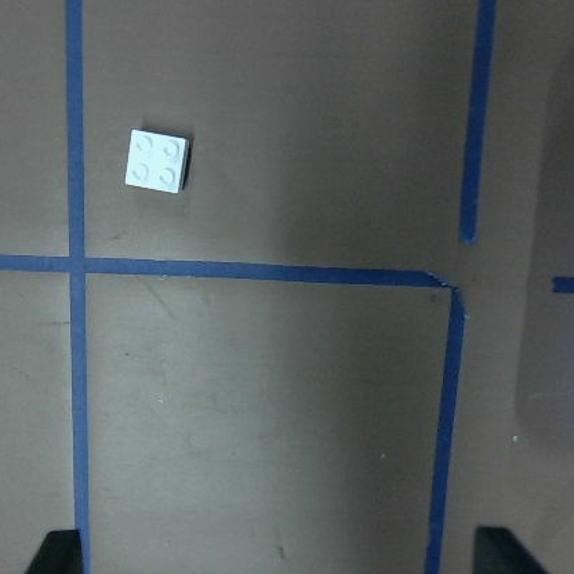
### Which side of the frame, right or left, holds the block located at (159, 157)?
left

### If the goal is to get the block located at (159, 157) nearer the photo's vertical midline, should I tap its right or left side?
left

